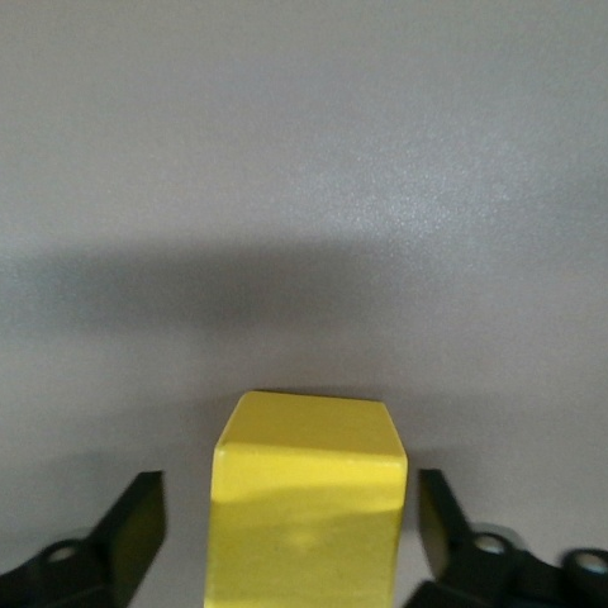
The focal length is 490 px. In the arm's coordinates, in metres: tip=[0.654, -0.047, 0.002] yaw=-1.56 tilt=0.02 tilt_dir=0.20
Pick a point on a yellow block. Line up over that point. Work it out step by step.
Yellow block: at (308, 487)
Spot straight below the gripper: (291, 484)
Error right in the image: about 0.007 m
Error up in the image: about 0.017 m
Image right, in the arm's axes = (cos(yaw), sin(yaw)) = (cos(-1.56), sin(-1.56)) = (0.011, -1.000)
Image up, in the arm's axes = (-sin(yaw), cos(yaw)) = (1.000, 0.011)
Move = error right * image right + error up * image up = 0.007 * (0.011, -1.000) + 0.017 * (1.000, 0.011) = (0.017, -0.007) m
Target = tip + move = (0.654, -0.047) + (0.017, -0.007) = (0.671, -0.054) m
Distance to move = sqrt(0.017^2 + (-0.007)^2) = 0.018 m
Lined up already (within 0.02 m)? 0.018 < 0.02, so yes
